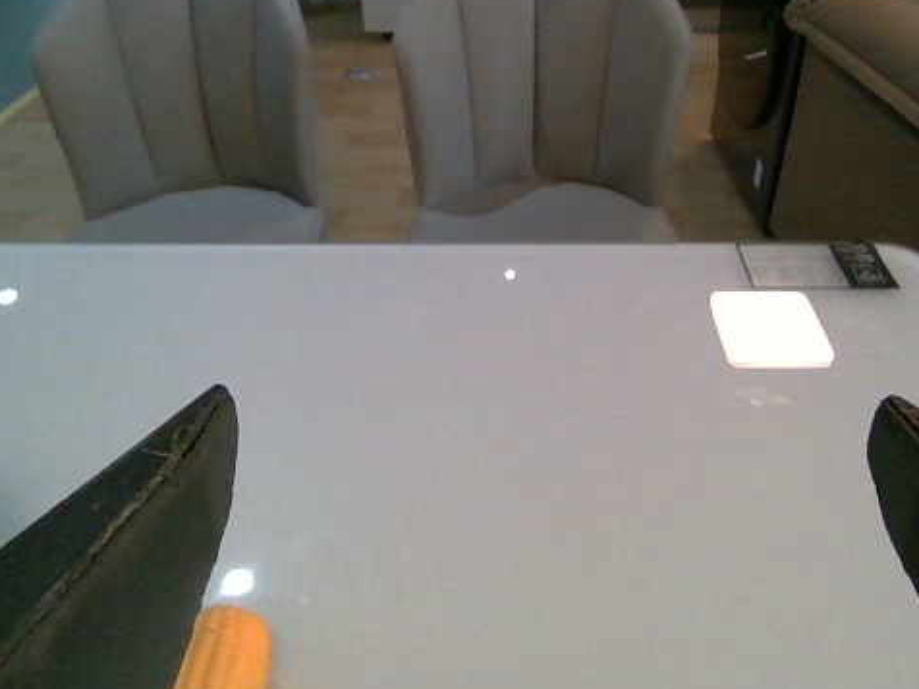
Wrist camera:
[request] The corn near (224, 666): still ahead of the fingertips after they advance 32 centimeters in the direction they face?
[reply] No
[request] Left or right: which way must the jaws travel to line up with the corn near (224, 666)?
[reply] That's left.
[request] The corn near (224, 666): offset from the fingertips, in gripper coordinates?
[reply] Shift 13.6 centimeters to the left, 29.1 centimeters down and 14.1 centimeters forward.
